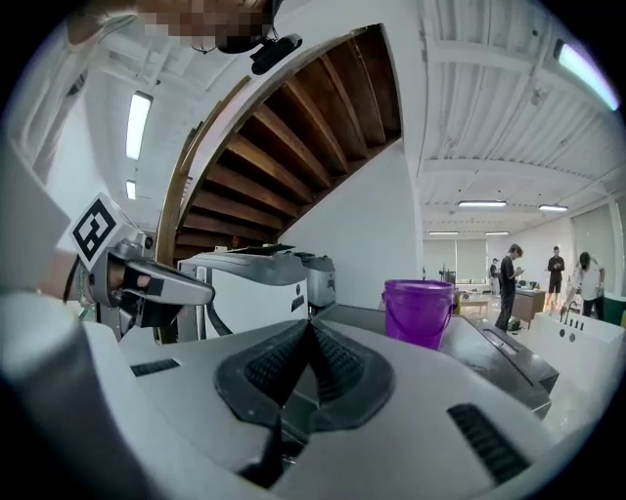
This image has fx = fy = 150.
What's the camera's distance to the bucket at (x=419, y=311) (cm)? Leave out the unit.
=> 24.3
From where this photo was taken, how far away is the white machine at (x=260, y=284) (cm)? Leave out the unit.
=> 51.4
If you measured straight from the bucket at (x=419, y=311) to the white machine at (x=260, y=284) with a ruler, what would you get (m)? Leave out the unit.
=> 0.487
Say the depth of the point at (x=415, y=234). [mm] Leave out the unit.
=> 1337
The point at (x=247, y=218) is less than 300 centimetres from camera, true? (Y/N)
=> Y.
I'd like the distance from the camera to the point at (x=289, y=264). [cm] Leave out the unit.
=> 67.5
